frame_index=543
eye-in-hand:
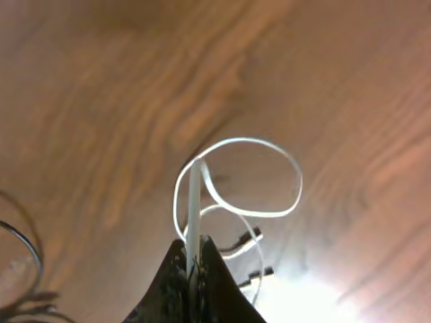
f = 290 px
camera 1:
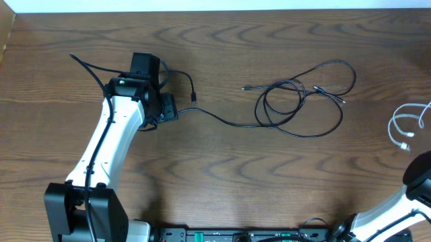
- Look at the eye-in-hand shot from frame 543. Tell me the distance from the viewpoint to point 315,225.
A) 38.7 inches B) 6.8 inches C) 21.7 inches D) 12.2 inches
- D)
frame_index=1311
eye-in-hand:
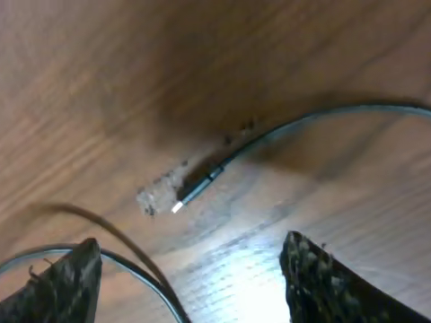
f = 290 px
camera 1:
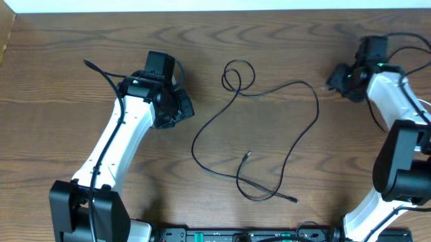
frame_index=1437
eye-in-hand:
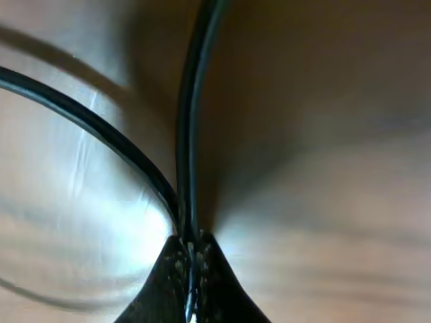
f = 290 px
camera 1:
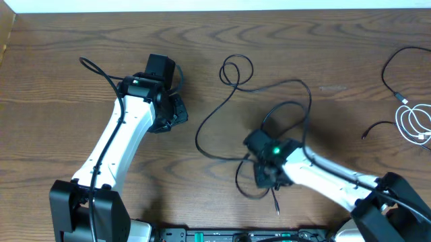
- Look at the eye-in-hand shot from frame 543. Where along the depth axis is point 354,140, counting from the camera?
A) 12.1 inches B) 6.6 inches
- A)
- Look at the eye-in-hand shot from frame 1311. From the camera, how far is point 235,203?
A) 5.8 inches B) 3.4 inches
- A)
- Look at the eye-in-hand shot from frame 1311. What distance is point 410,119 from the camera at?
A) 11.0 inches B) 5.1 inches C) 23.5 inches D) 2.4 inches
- B)
